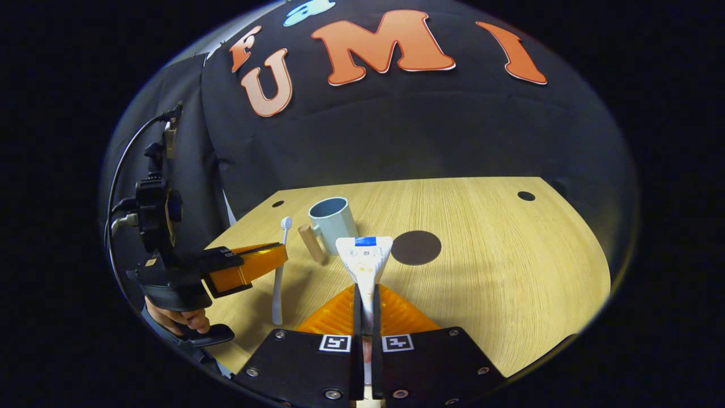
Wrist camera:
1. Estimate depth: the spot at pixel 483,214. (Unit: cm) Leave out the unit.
31.8
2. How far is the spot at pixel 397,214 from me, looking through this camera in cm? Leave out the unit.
40.0
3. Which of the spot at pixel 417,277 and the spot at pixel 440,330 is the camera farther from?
spot at pixel 417,277
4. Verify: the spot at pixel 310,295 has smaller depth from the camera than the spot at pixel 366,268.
No
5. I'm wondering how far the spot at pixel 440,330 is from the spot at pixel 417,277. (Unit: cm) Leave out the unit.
18.5
